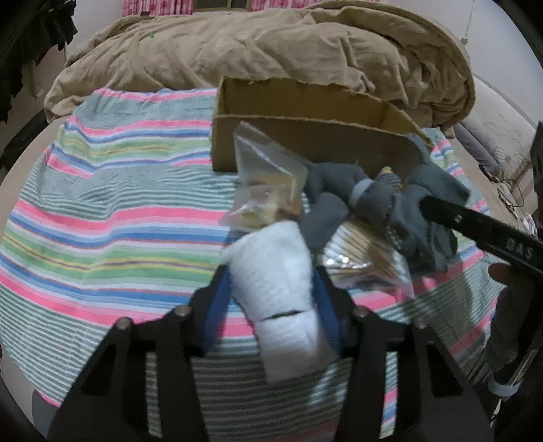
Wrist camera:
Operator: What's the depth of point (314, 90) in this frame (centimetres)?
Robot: Maybe 23.7 cm.
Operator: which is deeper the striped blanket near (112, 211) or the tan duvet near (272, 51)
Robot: The farther one is the tan duvet.
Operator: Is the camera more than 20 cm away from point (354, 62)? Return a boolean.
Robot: true
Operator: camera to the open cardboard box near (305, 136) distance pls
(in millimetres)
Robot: About 163 mm from the camera.
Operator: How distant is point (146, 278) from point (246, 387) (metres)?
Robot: That's roughly 0.091 m.
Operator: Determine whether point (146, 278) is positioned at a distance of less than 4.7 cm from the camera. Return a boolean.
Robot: false
